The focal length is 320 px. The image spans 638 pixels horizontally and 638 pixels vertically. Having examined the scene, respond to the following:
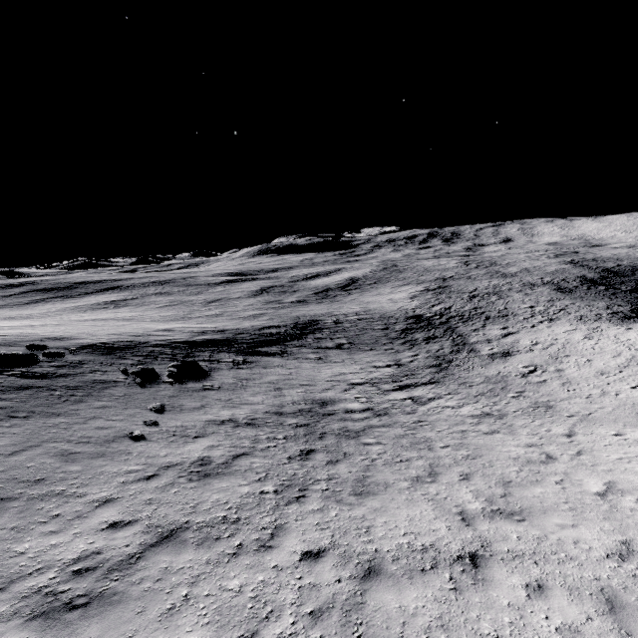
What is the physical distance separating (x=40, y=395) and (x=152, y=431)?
6.07 metres

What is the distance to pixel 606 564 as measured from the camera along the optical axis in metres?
6.43

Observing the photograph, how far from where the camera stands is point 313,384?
20141 millimetres

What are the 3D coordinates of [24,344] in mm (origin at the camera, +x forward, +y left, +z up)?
(20656, 19075, -1646)

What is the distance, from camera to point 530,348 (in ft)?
87.8

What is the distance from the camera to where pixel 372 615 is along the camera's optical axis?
5121 mm

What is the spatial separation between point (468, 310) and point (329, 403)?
3029 centimetres

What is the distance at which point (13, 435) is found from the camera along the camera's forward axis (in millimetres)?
10188

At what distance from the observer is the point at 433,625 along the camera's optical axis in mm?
5023

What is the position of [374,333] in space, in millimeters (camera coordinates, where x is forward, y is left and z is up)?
(33906, -5881, -1536)

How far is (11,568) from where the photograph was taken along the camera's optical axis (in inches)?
217

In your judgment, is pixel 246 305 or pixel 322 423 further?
pixel 246 305

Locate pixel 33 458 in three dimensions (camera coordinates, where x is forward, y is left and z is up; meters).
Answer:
(9.05, 8.11, -3.95)

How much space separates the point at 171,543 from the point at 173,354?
61.0 ft

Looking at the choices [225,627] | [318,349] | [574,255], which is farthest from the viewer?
[574,255]

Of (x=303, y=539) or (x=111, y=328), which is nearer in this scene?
(x=303, y=539)

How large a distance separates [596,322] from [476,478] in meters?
31.4

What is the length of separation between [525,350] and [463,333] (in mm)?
6622

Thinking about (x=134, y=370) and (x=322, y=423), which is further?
(x=134, y=370)

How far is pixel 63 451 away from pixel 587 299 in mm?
52584

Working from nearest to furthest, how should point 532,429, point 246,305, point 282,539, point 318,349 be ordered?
point 282,539, point 532,429, point 318,349, point 246,305

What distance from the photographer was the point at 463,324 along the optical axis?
3528 cm

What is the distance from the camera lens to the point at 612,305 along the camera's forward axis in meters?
37.4
